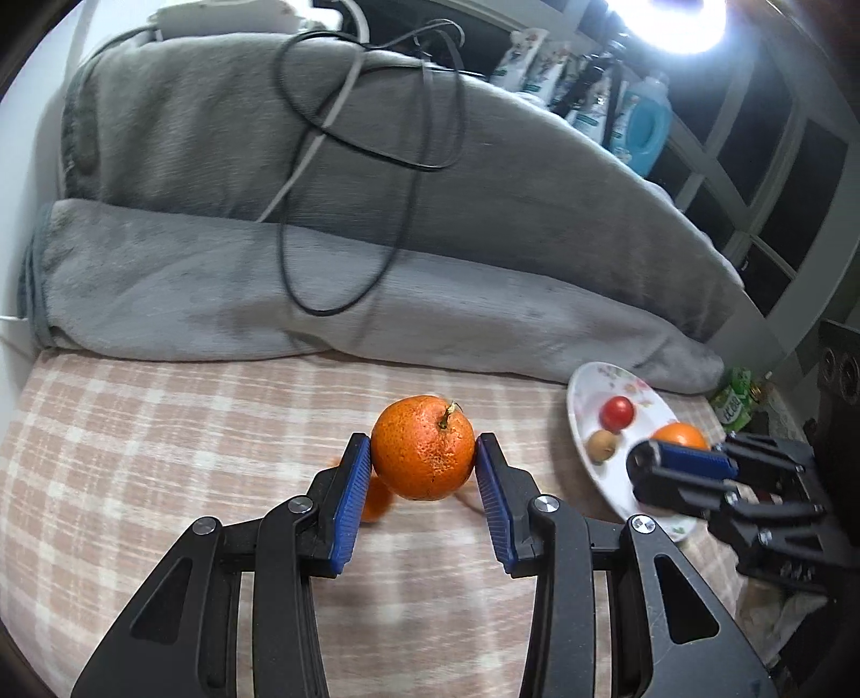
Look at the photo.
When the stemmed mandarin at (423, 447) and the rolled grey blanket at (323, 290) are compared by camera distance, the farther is the rolled grey blanket.
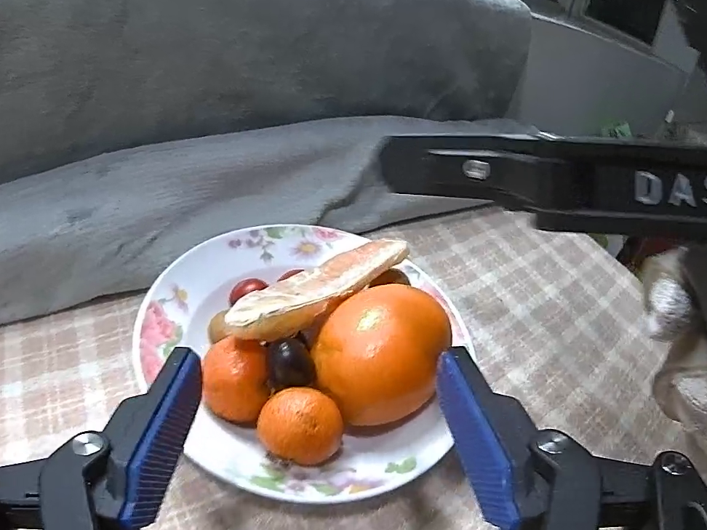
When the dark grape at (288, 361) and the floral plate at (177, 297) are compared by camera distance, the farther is the floral plate.
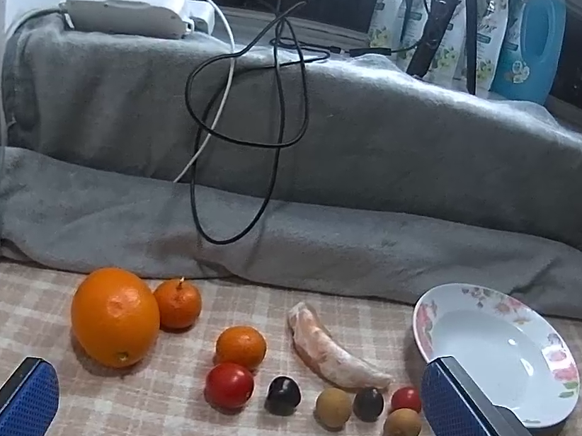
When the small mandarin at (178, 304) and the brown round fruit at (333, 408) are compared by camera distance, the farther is the small mandarin.
